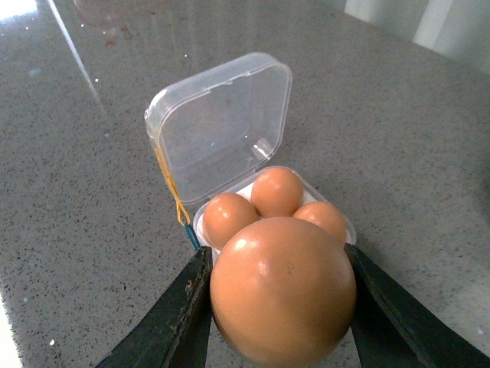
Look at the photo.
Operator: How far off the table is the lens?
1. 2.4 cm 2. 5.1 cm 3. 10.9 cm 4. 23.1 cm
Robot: 4
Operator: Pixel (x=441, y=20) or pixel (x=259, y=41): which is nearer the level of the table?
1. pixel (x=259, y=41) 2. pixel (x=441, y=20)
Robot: 1
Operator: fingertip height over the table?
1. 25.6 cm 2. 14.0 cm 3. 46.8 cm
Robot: 2
